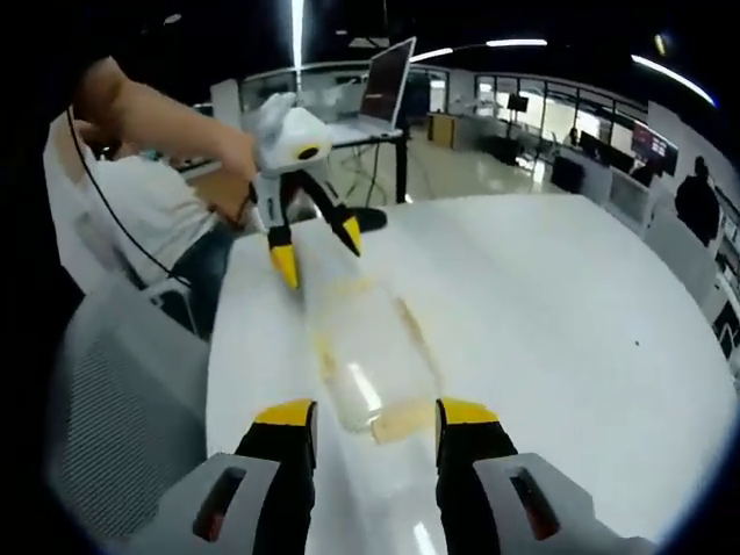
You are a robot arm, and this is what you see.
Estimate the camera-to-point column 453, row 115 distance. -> 378.4 cm.
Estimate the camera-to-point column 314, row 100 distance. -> 402.7 cm.
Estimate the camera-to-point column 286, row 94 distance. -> 18.0 cm.
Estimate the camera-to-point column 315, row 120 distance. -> 20.4 cm.
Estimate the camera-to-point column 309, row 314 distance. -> 29.9 cm.
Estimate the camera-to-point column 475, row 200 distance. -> 55.2 cm.
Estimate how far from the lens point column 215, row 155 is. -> 24.3 cm.
